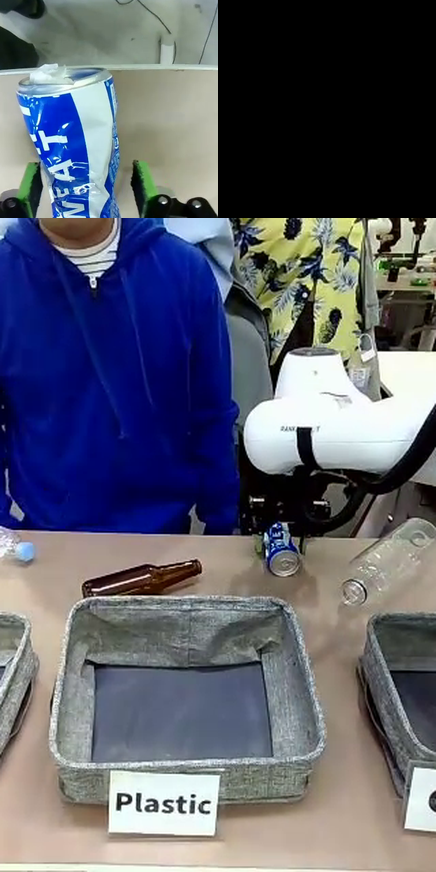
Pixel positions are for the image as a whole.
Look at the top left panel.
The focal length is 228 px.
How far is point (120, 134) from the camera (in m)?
0.162
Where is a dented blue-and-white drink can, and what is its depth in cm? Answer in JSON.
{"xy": [71, 159], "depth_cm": 11.4}
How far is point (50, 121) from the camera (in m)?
0.108
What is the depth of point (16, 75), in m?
0.152
